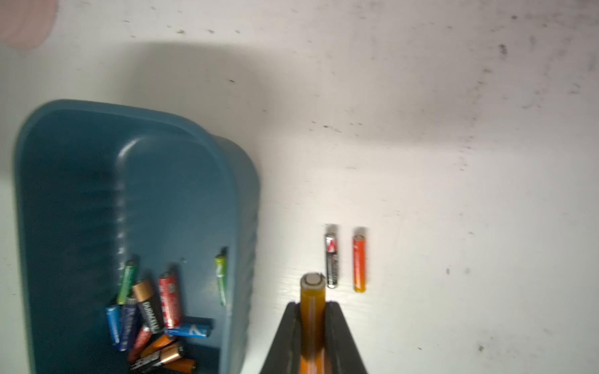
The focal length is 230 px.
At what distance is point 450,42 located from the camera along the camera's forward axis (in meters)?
0.15

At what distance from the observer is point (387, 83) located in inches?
6.52

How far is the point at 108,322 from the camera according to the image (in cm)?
22.7

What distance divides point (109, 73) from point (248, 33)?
0.13 m

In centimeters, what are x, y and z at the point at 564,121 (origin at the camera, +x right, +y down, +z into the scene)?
(18.1, -4.2, 14.8)

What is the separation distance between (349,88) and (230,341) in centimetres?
18.2

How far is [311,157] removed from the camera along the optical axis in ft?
0.60

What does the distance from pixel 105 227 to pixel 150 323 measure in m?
0.09

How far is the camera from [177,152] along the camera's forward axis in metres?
0.20

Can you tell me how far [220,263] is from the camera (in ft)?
0.67

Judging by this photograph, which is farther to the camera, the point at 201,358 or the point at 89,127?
the point at 201,358

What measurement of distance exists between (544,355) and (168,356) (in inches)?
12.61

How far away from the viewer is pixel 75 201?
18.9cm

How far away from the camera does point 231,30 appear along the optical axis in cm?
18.2

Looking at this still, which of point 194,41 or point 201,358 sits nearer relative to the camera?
point 194,41

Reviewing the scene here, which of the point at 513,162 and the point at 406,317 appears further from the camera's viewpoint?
the point at 406,317

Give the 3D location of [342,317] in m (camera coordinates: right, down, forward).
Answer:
(0.016, 0.044, 0.081)
